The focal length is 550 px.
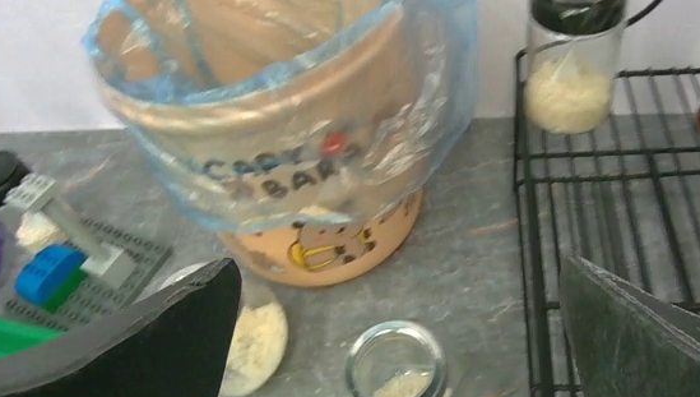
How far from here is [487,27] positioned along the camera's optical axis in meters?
0.556

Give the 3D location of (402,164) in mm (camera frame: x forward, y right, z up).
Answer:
(375, 37, 23)

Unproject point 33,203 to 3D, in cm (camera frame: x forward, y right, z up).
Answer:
(48.7, -26.3, -0.4)

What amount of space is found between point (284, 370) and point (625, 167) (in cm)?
38.6

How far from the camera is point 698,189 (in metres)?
0.501

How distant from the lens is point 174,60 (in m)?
0.482

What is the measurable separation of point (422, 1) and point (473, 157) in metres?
0.276

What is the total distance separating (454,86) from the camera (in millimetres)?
373

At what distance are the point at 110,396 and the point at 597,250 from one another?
477mm

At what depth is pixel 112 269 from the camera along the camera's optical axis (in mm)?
568

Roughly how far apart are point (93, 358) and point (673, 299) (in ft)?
1.555

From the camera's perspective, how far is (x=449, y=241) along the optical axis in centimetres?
53.6

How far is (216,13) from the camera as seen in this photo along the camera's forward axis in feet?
1.702

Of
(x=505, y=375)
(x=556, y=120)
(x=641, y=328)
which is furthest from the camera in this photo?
(x=505, y=375)

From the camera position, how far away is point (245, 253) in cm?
49.6

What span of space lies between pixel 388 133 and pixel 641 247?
275mm

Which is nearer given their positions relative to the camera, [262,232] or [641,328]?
[641,328]

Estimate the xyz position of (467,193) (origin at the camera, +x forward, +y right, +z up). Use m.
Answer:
(0.568, 0.124, 0.005)

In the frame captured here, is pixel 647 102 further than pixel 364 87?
Yes

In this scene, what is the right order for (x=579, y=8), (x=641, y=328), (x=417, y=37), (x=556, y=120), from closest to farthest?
1. (x=641, y=328)
2. (x=579, y=8)
3. (x=417, y=37)
4. (x=556, y=120)

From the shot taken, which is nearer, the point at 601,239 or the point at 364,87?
the point at 364,87

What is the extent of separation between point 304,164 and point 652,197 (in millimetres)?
349

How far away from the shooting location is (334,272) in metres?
0.501
